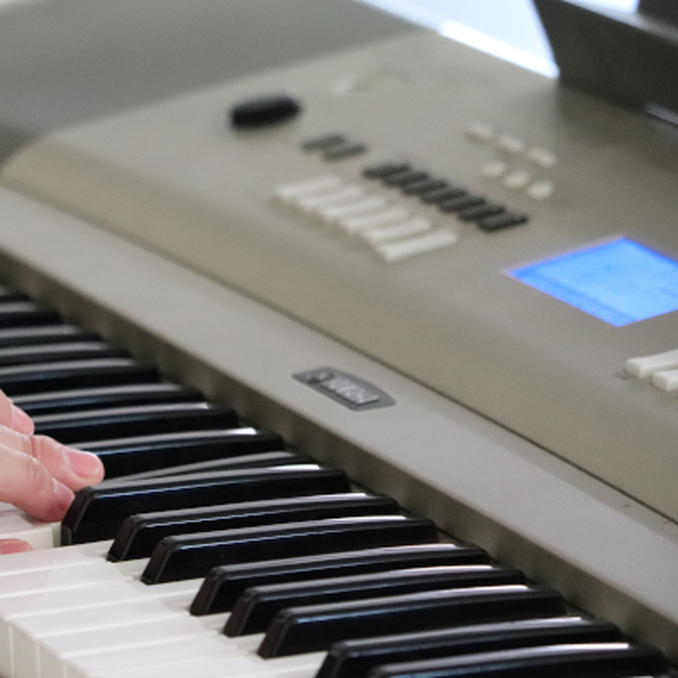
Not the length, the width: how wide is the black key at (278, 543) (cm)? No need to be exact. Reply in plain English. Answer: Side to side, the width of the black key at (278, 543) is about 1 centimeter.
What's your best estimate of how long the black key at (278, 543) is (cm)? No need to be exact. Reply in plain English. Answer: The estimate for the length of the black key at (278, 543) is 8 centimeters.
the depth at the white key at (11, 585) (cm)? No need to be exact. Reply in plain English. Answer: The white key at (11, 585) sits 64 centimeters from the camera.
